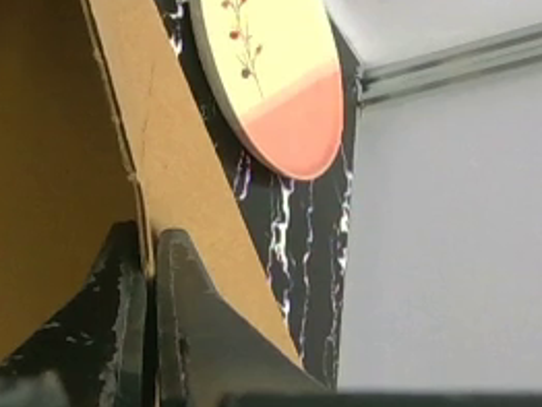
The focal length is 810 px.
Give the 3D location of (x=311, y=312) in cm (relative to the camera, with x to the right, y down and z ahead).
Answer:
(2.7, 7.7, 59.1)

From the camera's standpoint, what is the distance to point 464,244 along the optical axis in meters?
0.693

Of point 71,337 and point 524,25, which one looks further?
point 524,25

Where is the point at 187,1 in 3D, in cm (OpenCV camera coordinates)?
(-5.4, -13.2, 51.7)

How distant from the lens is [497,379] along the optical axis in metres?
0.618

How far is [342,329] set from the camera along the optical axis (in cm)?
63.7

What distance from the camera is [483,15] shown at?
764 mm

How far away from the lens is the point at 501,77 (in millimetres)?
774

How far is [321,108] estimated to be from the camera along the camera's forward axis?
2.106ft

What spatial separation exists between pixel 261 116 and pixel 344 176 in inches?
5.88

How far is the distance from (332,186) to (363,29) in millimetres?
207

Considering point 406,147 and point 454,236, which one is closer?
point 454,236

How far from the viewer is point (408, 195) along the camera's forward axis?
2.452 feet

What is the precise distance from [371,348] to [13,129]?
1.759 feet

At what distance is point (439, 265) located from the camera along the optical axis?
69.1cm

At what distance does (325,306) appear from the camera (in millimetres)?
612

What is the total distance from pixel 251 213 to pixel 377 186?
0.250m

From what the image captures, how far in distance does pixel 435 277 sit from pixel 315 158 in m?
0.153

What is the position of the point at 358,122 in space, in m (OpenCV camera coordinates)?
(0.086, -0.081, 0.822)

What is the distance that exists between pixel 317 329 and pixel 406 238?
0.529ft

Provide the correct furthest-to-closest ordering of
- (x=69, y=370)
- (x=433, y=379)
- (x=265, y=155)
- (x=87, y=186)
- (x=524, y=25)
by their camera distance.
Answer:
1. (x=524, y=25)
2. (x=433, y=379)
3. (x=265, y=155)
4. (x=87, y=186)
5. (x=69, y=370)

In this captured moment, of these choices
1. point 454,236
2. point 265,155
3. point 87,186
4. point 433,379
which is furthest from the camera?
point 454,236

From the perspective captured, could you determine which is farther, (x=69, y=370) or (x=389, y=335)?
(x=389, y=335)
